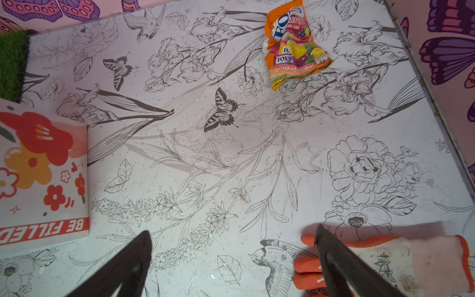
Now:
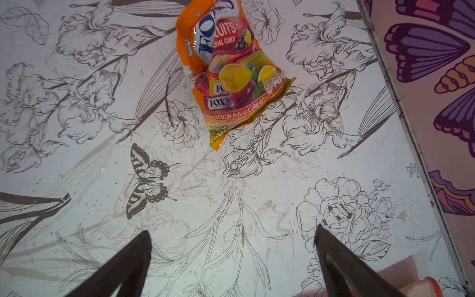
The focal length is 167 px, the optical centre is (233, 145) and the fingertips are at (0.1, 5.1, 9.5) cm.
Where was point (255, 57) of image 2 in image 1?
[310, 43]
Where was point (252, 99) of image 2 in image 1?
[305, 63]
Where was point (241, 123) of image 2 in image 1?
[295, 75]
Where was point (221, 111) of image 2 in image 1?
[284, 64]
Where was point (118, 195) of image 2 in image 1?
[202, 116]
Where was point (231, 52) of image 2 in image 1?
[295, 34]
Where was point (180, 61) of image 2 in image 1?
[258, 45]
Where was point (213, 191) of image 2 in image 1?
[264, 127]
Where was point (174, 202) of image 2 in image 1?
[236, 128]
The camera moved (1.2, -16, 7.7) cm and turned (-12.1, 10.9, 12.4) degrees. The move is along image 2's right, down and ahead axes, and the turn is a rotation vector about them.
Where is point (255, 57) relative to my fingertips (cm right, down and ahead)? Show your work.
Same point in image 1: (310, 43)
Lens distortion: small, but non-square pixels can throw off triangulation
Estimated depth ~ 20.8 cm
Right of the camera ~ 2.7 cm
Down from the camera ~ -10.2 cm
From the fingertips = (right, down, depth) - fingertips = (2.7, -10.2, 20.8) - (0.1, 5.1, 9.5) = (2.6, -15.3, 11.3) cm
Would closing now pinch that exact spot? no
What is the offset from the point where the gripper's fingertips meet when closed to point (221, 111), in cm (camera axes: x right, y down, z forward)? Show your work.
Same point in image 1: (284, 64)
Lens distortion: small, but non-square pixels can throw off triangulation
Estimated depth ~ 18.0 cm
Right of the camera ~ -1.3 cm
Down from the camera ~ -3.4 cm
From the fingertips = (right, down, depth) - fingertips = (-1.3, -3.4, 18.0) - (0.1, 5.1, 9.5) = (-1.4, -8.5, 8.5) cm
Would closing now pinch that exact spot? no
